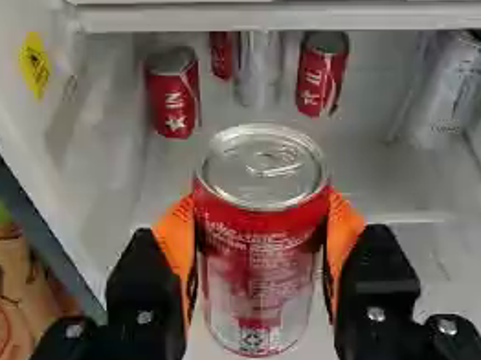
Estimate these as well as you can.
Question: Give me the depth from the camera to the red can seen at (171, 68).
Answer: It's about 18.3 inches away.

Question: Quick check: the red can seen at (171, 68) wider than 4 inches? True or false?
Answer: False.

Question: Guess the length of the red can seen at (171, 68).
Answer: Roughly 4.0 inches at its longest.

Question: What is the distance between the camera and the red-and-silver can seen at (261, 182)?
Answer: About 6.7 inches from the camera.

